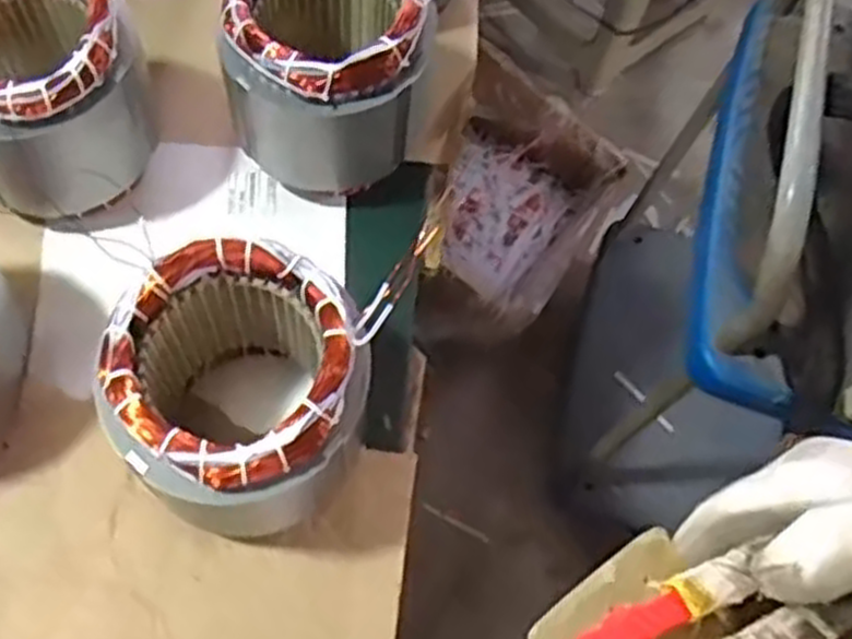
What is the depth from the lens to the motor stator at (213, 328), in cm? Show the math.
Opposite edges: (231, 236), (231, 538)
True size across the line of sight ≈ 18.7 cm
Apparent size = 538 - 236 = 302 px
Focal length ≈ 860 px
Depth = focal length × true size / apparent size = 860 × 18.7 / 302 = 53.3 cm
